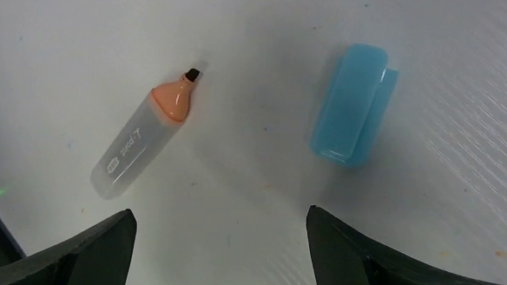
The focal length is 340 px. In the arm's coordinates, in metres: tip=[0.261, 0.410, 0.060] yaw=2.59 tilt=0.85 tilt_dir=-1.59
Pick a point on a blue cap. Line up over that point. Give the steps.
Blue cap: at (352, 103)
Spot straight below the gripper: (250, 201)
Offset right in the image ≈ 0.051 m
Offset up in the image ≈ 0.047 m
Image right, in the arm's axes = (cos(yaw), sin(yaw)) = (cos(2.59), sin(2.59)) = (-0.852, 0.524)
Image up, in the arm's axes = (-sin(yaw), cos(yaw)) = (-0.524, -0.852)
Move = offset right * image right + offset up * image up = 0.051 * (-0.852, 0.524) + 0.047 * (-0.524, -0.852) = (-0.068, -0.013) m
New position = tip + move = (0.261, 0.410) + (-0.068, -0.013) = (0.193, 0.397) m
Length of the move = sqrt((-0.068)^2 + (-0.013)^2) = 0.069 m
Already lined up (within 0.02 m)? 0.069 >= 0.02, so no
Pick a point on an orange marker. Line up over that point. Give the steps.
Orange marker: at (146, 142)
Spot straight below the gripper: (250, 201)
Offset right in the image ≈ -0.066 m
Offset up in the image ≈ 0.027 m
Image right, in the arm's axes = (cos(yaw), sin(yaw)) = (cos(2.59), sin(2.59)) = (-0.852, 0.524)
Image up, in the arm's axes = (-sin(yaw), cos(yaw)) = (-0.524, -0.852)
Move = offset right * image right + offset up * image up = -0.066 * (-0.852, 0.524) + 0.027 * (-0.524, -0.852) = (0.042, -0.058) m
New position = tip + move = (0.261, 0.410) + (0.042, -0.058) = (0.303, 0.352) m
Length of the move = sqrt(0.042^2 + (-0.058)^2) = 0.072 m
Already lined up (within 0.02 m)? 0.072 >= 0.02, so no
